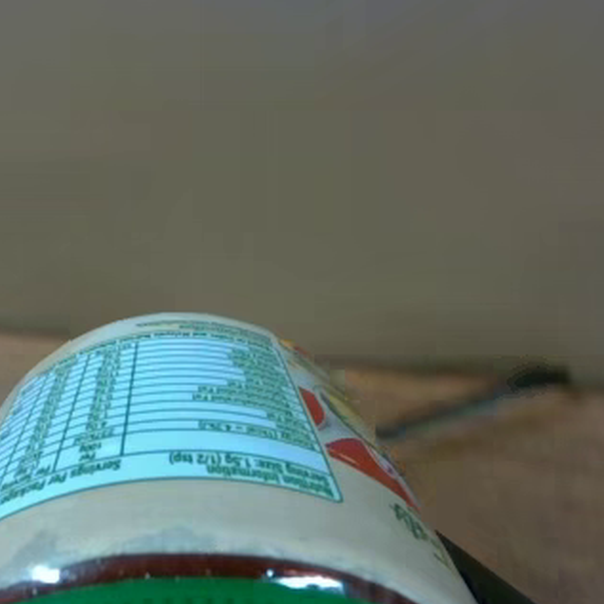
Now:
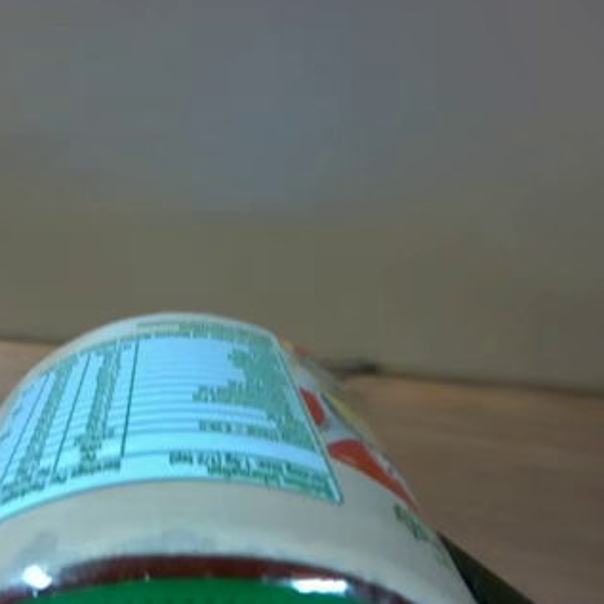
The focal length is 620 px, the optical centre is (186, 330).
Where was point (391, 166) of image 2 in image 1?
out of view
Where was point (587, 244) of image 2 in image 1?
out of view
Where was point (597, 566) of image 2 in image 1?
out of view
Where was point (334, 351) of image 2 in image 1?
[484, 344]
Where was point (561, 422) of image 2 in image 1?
out of view
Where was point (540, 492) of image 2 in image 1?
out of view
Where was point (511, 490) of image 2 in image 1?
out of view
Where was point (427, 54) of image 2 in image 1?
out of view
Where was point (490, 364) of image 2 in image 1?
out of view
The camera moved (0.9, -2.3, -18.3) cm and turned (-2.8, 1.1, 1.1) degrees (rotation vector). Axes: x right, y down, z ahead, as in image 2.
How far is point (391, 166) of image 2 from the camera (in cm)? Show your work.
Same point in image 1: out of view, so can't triangulate
Depth by eye: about 28.8 cm
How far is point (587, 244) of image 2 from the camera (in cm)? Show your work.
Same point in image 1: out of view, so can't triangulate
Depth by eye: about 30.5 cm
